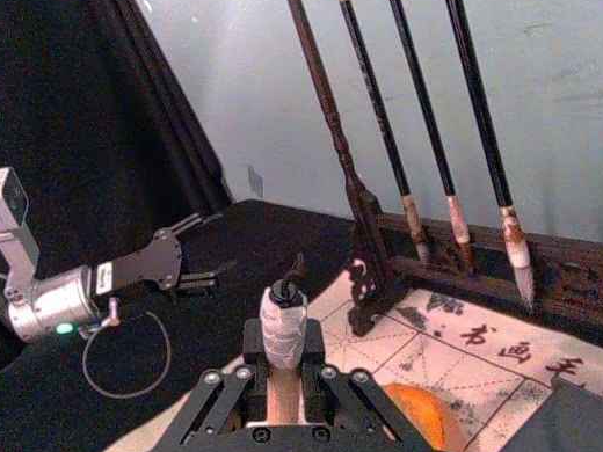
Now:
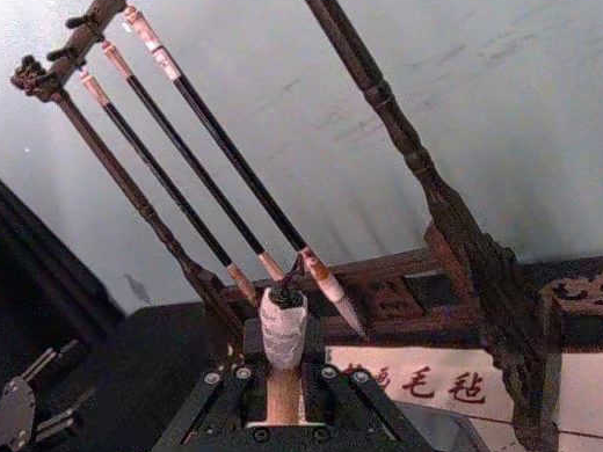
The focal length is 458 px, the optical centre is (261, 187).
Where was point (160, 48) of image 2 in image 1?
out of view
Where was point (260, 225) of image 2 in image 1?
[418, 162]
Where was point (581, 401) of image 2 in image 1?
out of view
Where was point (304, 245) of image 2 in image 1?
[510, 203]
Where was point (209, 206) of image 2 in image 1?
[368, 127]
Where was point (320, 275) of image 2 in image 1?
[514, 237]
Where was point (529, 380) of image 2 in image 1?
out of view
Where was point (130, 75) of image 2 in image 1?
out of view
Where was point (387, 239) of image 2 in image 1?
[563, 219]
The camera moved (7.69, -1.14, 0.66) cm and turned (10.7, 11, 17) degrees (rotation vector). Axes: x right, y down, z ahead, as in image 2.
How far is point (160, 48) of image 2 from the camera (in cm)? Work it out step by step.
In image 1: out of view, so can't triangulate
Depth by eye ≈ 27.1 cm
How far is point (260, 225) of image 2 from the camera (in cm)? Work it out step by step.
In image 1: (418, 162)
Lens distortion: small
Corrected for the turn = (418, 162) rotated by (-10.7, -11, -17) degrees = (325, 216)
Shift in x = 325 - 260 = 65 px
Pixels from centre = 325 - 261 = 64 px
Depth = (focal length · move right - pixels from centre · move ahead) / shift = (458 · 7.69 - 64 · 0.66) / 65 = (3522.02 - 42.24) / 65 = 3479.78 / 65 = 53.5 cm
